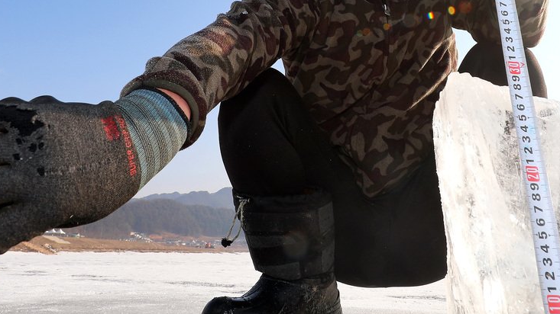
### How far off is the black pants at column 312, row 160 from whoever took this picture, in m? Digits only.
0.978

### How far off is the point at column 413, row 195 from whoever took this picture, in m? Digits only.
0.968

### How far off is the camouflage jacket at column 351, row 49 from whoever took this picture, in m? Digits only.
0.954

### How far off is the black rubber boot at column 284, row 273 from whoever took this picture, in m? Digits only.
0.898

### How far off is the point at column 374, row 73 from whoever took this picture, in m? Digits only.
0.961

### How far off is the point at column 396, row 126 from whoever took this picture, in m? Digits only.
0.961

